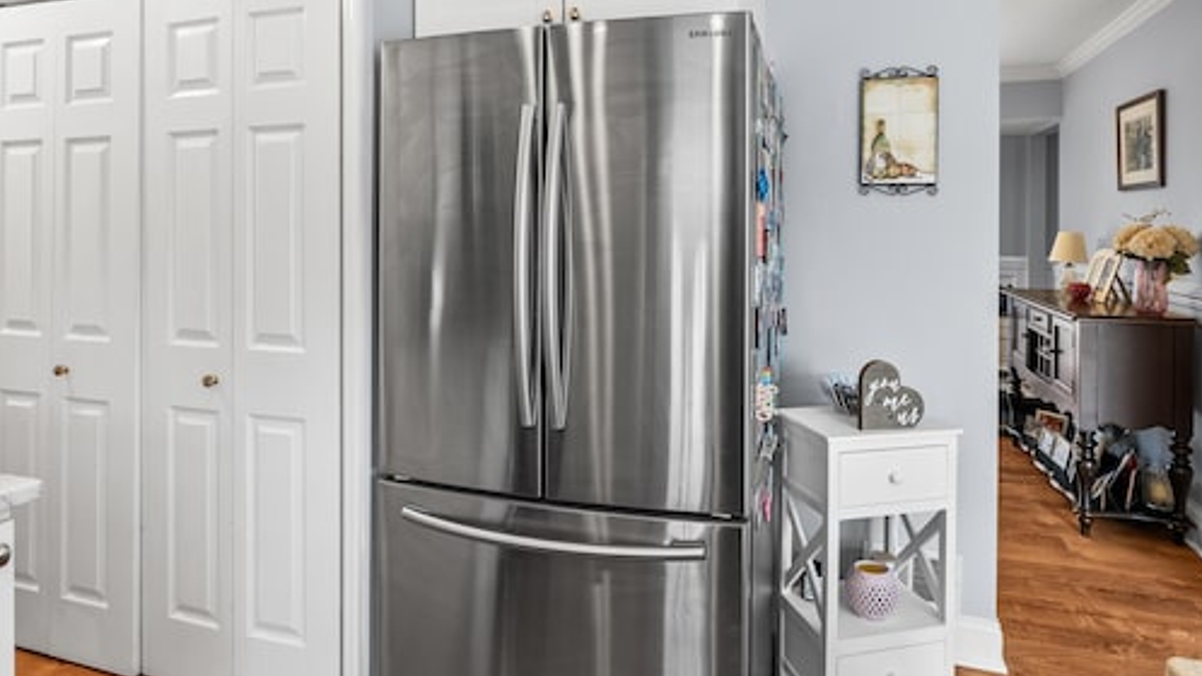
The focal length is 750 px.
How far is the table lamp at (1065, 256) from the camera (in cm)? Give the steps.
Edges: (1062, 230), (1062, 289)
Physical size: about 35.5 cm
Apparent size = 289 - 230 = 59 px
Depth = focal length * physical size / apparent size = 750 * 35.5 / 59 = 451.3 cm
